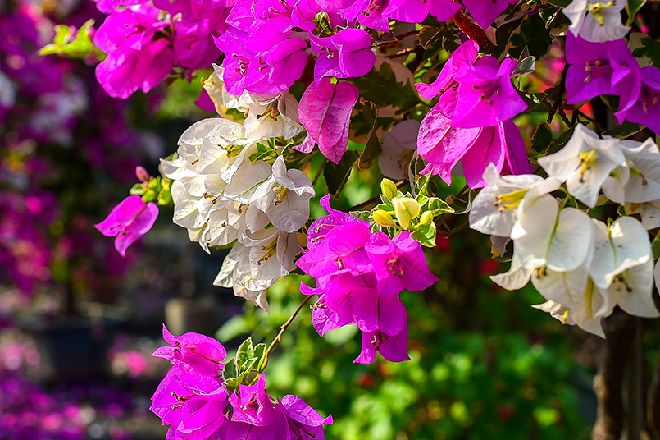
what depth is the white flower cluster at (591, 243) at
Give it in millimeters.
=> 405 millimeters
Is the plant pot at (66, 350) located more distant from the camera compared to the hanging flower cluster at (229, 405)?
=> Yes
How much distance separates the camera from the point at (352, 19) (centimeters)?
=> 46.7 centimeters
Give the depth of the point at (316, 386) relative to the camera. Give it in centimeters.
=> 143.9 centimeters
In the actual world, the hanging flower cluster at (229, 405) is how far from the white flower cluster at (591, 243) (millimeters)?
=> 199 millimeters
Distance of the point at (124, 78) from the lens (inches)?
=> 24.1 inches
